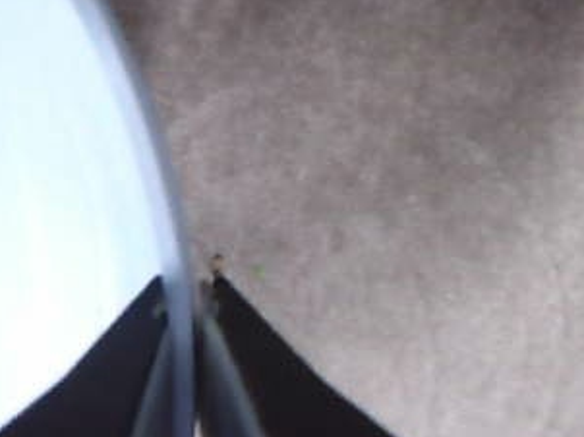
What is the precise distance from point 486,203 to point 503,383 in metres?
0.04

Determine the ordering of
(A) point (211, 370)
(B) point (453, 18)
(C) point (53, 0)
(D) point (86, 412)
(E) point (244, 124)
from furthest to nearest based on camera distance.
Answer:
(E) point (244, 124), (B) point (453, 18), (C) point (53, 0), (A) point (211, 370), (D) point (86, 412)

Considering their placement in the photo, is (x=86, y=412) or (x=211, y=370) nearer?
(x=86, y=412)

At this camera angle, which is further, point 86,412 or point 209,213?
point 209,213

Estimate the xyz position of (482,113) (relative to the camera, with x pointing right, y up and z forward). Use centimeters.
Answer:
(4.2, 2.4, 20.0)

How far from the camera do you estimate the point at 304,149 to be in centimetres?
21.9

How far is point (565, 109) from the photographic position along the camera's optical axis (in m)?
0.19

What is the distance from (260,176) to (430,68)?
51 mm

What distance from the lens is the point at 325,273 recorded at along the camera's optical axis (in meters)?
0.22

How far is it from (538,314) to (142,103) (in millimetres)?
118

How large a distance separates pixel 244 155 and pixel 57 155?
8.2 centimetres

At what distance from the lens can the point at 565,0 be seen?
18.9cm

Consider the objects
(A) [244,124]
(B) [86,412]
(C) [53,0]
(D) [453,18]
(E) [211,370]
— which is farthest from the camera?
(A) [244,124]

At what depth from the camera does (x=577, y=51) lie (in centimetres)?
19.0

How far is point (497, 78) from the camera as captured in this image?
0.20 m

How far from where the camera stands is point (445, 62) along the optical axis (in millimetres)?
201

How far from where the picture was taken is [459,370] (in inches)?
8.44

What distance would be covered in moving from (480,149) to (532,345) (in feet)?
0.15

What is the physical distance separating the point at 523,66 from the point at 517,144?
17 millimetres

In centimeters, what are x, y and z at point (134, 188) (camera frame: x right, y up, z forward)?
(-2.5, 0.5, 14.0)

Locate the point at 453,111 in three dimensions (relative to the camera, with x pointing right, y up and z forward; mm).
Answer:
(36, 25, 202)

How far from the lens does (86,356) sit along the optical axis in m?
0.10
